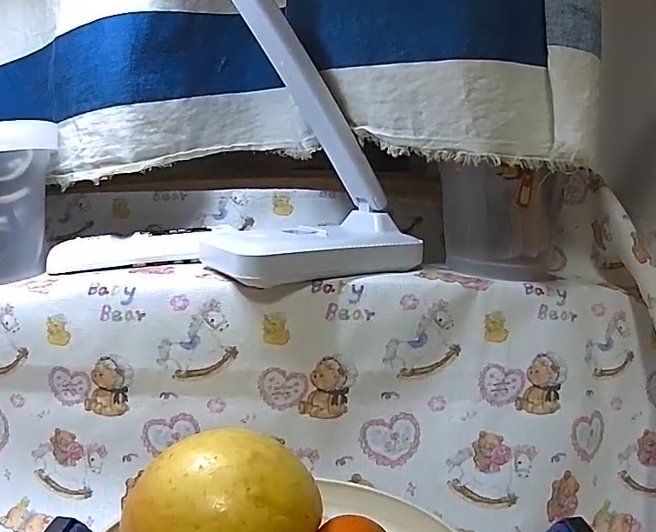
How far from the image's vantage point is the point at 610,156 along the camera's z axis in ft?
1.171

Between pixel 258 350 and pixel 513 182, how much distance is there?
18.5 cm

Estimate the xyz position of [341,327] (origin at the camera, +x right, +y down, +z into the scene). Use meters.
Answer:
(0.008, 0.035, 0.305)

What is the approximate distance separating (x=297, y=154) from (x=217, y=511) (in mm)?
271

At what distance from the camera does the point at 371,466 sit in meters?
0.304

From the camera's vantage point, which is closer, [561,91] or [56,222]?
[561,91]

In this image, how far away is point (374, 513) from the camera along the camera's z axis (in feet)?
0.910

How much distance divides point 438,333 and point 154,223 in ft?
0.774

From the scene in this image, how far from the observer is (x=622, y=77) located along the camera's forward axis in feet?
1.125

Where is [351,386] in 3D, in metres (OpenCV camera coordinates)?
(0.014, 0.070, 0.307)

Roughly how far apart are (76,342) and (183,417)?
0.261 feet

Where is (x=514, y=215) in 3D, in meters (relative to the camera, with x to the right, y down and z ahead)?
(0.117, -0.035, 0.322)

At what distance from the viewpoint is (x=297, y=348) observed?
0.304 m

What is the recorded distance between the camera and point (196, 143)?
376 millimetres

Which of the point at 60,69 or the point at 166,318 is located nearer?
the point at 166,318

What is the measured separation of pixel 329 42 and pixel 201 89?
4.55 inches

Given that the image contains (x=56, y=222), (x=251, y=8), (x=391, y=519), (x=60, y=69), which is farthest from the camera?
(x=56, y=222)

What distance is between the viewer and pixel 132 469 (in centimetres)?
29.7

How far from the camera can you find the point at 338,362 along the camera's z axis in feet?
1.003

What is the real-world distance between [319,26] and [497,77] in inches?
4.33

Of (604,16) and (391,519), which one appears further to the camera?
(604,16)

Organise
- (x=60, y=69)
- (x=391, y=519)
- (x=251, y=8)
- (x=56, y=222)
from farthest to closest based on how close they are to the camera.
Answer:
(x=56, y=222), (x=60, y=69), (x=251, y=8), (x=391, y=519)

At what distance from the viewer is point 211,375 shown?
301mm
